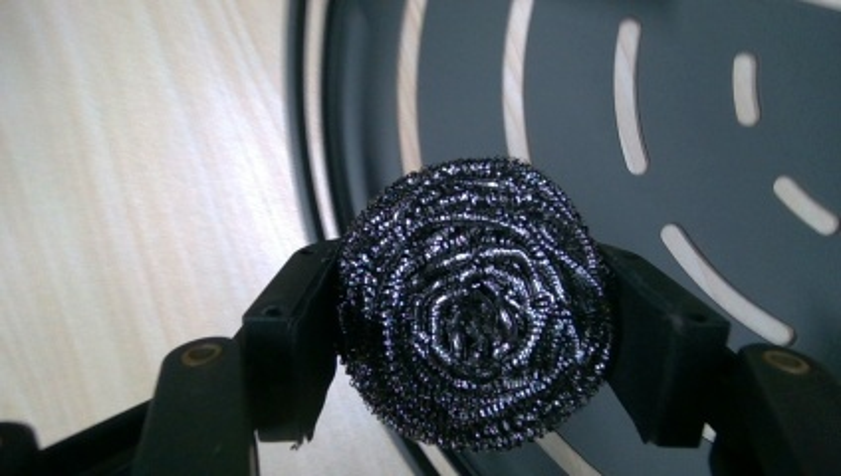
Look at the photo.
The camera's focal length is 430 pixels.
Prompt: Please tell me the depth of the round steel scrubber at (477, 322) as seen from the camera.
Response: 6.5 cm

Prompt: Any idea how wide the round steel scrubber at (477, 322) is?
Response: 4.4 cm

